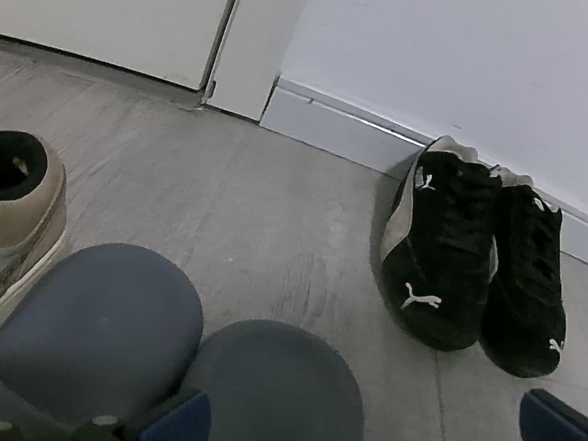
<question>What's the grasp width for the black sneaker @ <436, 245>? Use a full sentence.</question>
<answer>The real-world width of the black sneaker @ <436, 245> is close to 10.5 centimeters.</answer>
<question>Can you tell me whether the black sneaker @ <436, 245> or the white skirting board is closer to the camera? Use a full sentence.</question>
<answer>Of the two, the black sneaker @ <436, 245> and the white skirting board, the one nearest the camera is the black sneaker.</answer>
